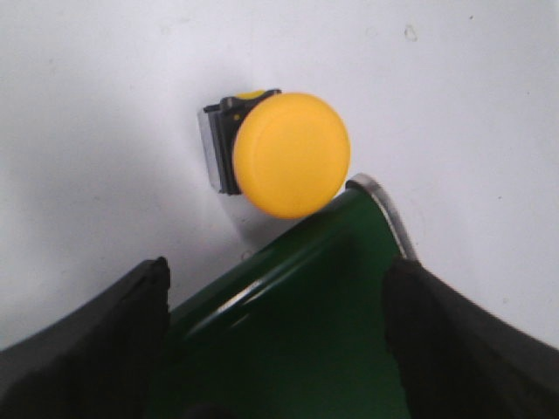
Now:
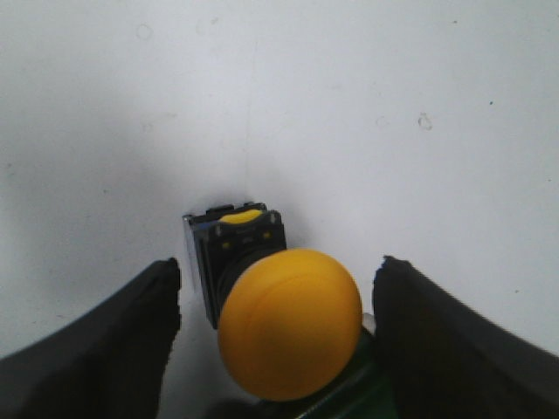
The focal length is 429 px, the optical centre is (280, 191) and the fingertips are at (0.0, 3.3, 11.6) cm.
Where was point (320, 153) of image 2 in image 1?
[317, 59]
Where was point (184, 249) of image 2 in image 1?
[200, 143]
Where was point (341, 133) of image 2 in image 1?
[334, 42]
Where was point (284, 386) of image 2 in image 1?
[289, 199]
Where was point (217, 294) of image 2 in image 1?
[230, 155]
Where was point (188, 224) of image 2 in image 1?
[203, 115]
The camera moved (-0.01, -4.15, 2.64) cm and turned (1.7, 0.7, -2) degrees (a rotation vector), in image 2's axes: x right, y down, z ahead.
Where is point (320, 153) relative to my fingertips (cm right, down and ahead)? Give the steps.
Same point in image 1: (317, 59)
Lens distortion: small
With the camera's turn undone = (317, 59) rotated by (-1.7, -0.7, 2) degrees = (316, 74)
Disparity in y = 74 - 153 = -79 px
Pixels from centre = 74 - 191 = -117 px
Depth = (focal length * move down - pixels from centre * move ahead) / disparity = (429 * (-4.15) - (-117) * 2.64) / (-79) = (-1780.35 - (-308.88)) / (-79) = -1471.47 / (-79) = 18.6 cm
Right of the camera = (x - centre x) * depth / focal length = (320 - 280) * 18.6 / 429 = 1.7 cm
Down from the camera = (y - centre y) * depth / focal length = (153 - 191) * 18.6 / 429 = -1.6 cm
From the fingertips = (right, down, depth) - fingertips = (1.7, -1.6, 18.6) - (0.0, 3.3, 11.6) = (1.7, -4.9, 7.0) cm
Between the fingers? no
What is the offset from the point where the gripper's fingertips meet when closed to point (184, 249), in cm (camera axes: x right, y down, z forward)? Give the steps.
Same point in image 1: (200, 143)
Lens distortion: small
With the camera's turn undone = (200, 143) rotated by (-1.7, -0.7, 2) degrees = (196, 153)
Disparity in y = 153 - 249 = -96 px
Pixels from centre = 153 - 191 = -38 px
Depth = (focal length * move down - pixels from centre * move ahead) / disparity = (429 * (-4.15) - (-38) * 2.64) / (-96) = (-1780.35 - (-100.32)) / (-96) = -1680.03 / (-96) = 17.5 cm
Right of the camera = (x - centre x) * depth / focal length = (184 - 280) * 17.5 / 429 = -3.9 cm
Down from the camera = (y - centre y) * depth / focal length = (249 - 191) * 17.5 / 429 = 2.4 cm
From the fingertips = (right, down, depth) - fingertips = (-3.9, 2.4, 17.5) - (0.0, 3.3, 11.6) = (-3.9, -0.9, 5.9) cm
Between the fingers? no
